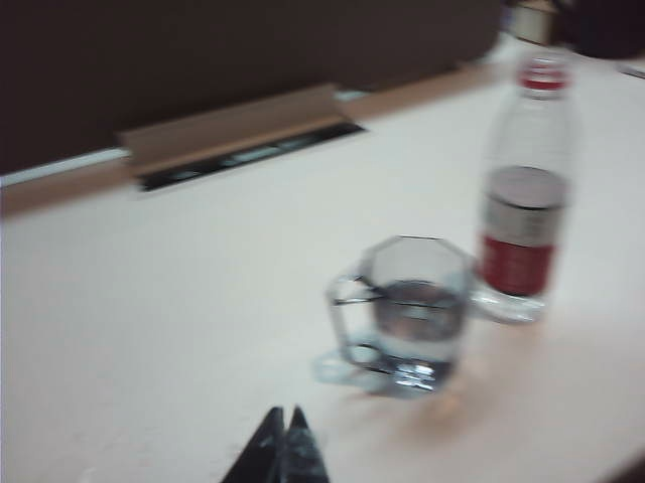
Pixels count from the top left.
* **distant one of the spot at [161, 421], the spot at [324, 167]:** spot at [324, 167]
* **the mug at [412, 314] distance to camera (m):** 0.313
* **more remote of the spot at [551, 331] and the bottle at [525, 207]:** spot at [551, 331]
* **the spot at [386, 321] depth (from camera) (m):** 0.328
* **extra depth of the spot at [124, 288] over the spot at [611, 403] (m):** 0.146
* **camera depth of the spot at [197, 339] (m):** 0.426
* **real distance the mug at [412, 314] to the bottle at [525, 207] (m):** 0.125
